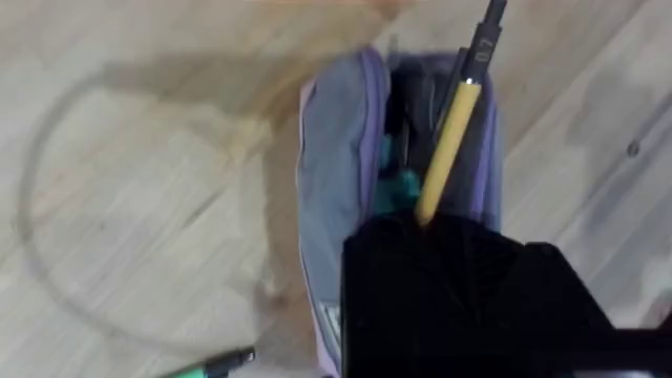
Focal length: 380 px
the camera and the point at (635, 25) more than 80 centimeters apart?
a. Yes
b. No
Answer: b.
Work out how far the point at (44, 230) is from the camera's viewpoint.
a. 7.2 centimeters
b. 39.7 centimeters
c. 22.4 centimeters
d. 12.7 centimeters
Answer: c.
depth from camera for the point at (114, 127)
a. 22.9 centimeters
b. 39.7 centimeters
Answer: a.
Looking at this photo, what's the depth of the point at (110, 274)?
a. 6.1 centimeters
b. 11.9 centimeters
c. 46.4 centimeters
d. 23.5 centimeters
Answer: d.
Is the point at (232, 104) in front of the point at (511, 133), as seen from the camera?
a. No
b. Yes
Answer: b.
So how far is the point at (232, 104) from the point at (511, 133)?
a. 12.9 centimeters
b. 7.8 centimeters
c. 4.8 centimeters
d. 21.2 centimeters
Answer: d.
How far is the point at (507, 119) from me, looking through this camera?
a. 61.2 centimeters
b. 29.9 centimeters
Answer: b.
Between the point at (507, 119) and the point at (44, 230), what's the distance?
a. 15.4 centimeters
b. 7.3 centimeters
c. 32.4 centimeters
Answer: c.
